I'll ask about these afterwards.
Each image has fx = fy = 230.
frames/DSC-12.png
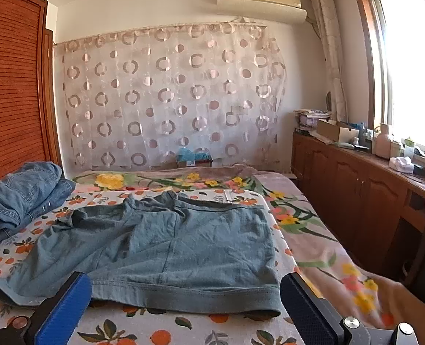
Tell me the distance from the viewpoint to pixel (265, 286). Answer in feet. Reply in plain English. From the viewpoint of this photo, pixel (265, 286) is 0.6 feet away.
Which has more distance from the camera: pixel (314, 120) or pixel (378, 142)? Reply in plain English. Measured from the camera, the farther of pixel (378, 142) and pixel (314, 120) is pixel (314, 120).
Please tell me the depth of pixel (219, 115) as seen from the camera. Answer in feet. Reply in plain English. The depth of pixel (219, 115) is 7.2 feet.
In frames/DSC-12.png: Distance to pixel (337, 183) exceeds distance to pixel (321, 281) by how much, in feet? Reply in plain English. Taking pixel (321, 281) as the reference, pixel (337, 183) is farther away by 3.2 feet.
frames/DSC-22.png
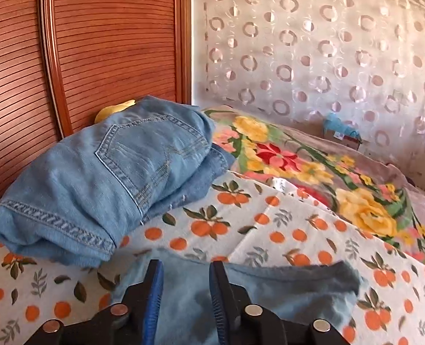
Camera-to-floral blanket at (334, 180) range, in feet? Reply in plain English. The distance between the lens and the floral blanket at (334, 180) is 2.9 feet.
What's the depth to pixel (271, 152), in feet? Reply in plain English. The range from the camera to pixel (271, 152) is 3.2 feet.
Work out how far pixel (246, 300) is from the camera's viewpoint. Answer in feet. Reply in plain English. The camera depth at pixel (246, 300) is 0.3 feet.
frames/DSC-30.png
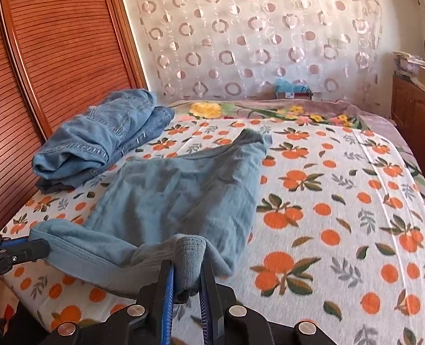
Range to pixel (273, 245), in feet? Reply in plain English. The estimated depth of pixel (273, 245) from the camera is 0.7 feet.
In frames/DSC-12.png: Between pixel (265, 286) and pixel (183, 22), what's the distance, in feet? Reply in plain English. Between pixel (265, 286) and pixel (183, 22), the distance is 7.9 feet.
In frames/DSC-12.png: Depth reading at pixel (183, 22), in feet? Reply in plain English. The estimated depth of pixel (183, 22) from the camera is 6.4 feet.
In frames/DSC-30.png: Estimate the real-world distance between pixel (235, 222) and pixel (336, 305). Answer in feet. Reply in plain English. Measured in 3D, the distance from pixel (235, 222) to pixel (336, 305) is 0.4 feet.
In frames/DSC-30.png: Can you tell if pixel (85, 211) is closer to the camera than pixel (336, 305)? No.
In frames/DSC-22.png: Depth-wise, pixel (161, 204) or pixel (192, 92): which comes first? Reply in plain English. Comparing pixel (161, 204) and pixel (192, 92), the smaller distance from the camera belongs to pixel (161, 204).
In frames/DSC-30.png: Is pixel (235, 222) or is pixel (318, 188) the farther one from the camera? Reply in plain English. Of the pair pixel (235, 222) and pixel (318, 188), the one farther out is pixel (318, 188).
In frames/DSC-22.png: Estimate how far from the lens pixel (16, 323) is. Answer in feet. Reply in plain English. By my estimate, pixel (16, 323) is 0.4 feet from the camera.
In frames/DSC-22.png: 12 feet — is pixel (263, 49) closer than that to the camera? Yes.
